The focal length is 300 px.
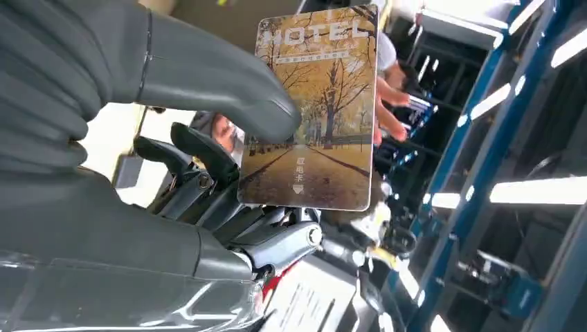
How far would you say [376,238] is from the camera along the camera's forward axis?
2024mm

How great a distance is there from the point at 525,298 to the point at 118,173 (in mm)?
2147

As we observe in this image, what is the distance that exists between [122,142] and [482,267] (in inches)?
83.38

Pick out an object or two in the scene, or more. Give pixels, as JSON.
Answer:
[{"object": "card", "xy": [318, 114]}]

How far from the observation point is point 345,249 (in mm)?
1978

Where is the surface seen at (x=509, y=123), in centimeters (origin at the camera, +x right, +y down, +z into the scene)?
(254.0, -52.8, 349.0)

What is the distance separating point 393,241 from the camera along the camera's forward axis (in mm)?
2074

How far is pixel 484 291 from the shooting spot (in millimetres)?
1923

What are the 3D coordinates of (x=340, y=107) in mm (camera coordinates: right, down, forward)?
(19, -24, 121)

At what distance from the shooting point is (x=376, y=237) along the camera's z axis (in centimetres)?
201.9

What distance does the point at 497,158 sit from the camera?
3536 millimetres

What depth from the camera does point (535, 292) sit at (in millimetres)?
1719

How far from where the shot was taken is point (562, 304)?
1.727 metres
